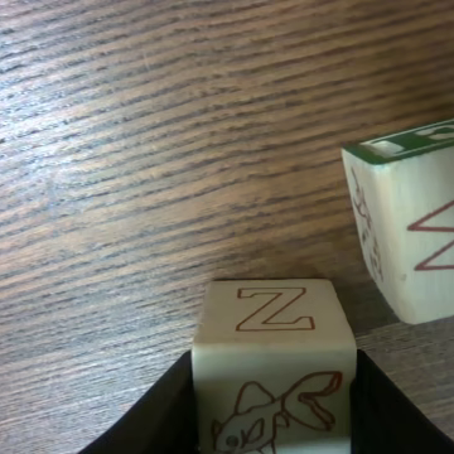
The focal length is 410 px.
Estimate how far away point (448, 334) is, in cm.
11.0
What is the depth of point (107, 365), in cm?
10.8
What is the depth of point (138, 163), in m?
0.093
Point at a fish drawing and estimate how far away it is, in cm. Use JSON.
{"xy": [265, 414], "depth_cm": 7.9}
